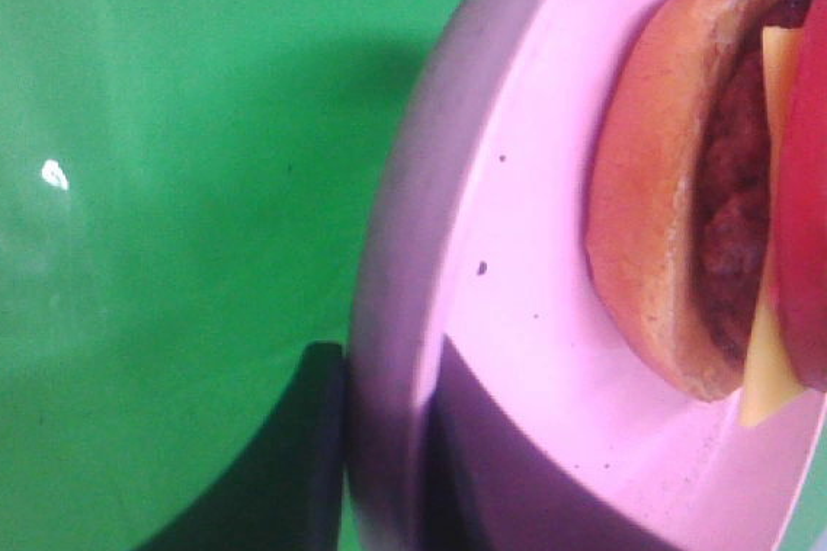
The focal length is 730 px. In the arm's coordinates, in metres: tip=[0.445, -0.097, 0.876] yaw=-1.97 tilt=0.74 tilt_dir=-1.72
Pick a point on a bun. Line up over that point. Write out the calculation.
Bun: at (660, 220)
Going straight down, the gripper lands at: (74, 249)
Offset right in the image: about 0.069 m
Offset up in the image: about 0.022 m
Image right, in the arm's axes = (cos(yaw), sin(yaw)) = (cos(-1.97), sin(-1.97)) = (-0.389, -0.921)
Image up, in the arm's axes = (-sin(yaw), cos(yaw)) = (0.921, -0.389)
Move = offset right * image right + offset up * image up = 0.069 * (-0.389, -0.921) + 0.022 * (0.921, -0.389) = (-0.007, -0.072) m
New position = tip + move = (0.445, -0.097) + (-0.007, -0.072) = (0.438, -0.169) m
Length of the move = sqrt((-0.007)^2 + (-0.072)^2) = 0.072 m
Lined up already (within 0.02 m)? 0.072 >= 0.02, so no
